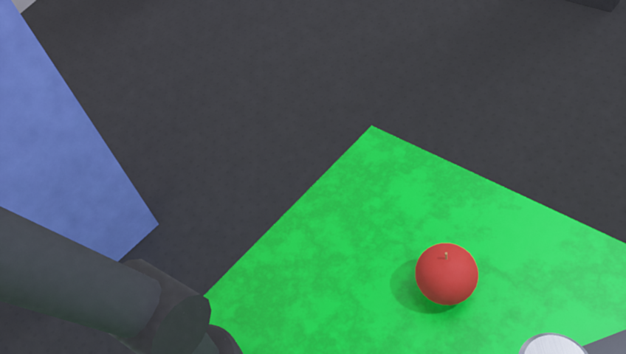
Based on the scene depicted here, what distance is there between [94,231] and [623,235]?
1553 millimetres

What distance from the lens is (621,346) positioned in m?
0.542

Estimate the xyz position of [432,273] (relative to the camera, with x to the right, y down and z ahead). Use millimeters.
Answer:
(119, 97, 577)

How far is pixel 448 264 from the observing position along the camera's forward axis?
1.886ft

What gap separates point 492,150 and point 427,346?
1.441 metres

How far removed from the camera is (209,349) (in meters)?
0.551

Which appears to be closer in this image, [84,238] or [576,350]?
[576,350]

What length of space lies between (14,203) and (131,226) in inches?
16.31

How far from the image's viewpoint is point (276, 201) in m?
1.942

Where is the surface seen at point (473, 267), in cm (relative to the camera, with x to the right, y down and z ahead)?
(16.2, 9.1, 58.1)

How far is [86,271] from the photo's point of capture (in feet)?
1.271

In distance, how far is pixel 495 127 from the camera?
197.8 centimetres

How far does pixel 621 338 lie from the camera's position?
1.792 ft

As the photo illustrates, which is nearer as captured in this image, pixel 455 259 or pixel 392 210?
pixel 455 259

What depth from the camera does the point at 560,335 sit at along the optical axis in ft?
1.431

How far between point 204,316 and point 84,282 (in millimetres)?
136

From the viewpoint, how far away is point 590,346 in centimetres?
54.7

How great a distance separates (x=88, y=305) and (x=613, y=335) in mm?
469

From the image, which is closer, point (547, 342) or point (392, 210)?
point (547, 342)

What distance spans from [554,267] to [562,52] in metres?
1.772

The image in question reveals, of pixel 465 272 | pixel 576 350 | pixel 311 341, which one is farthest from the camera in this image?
pixel 311 341

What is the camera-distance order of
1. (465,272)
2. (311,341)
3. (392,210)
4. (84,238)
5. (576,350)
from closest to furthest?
1. (576,350)
2. (465,272)
3. (311,341)
4. (392,210)
5. (84,238)

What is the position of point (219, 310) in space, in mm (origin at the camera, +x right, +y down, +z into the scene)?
(-106, 152, 655)
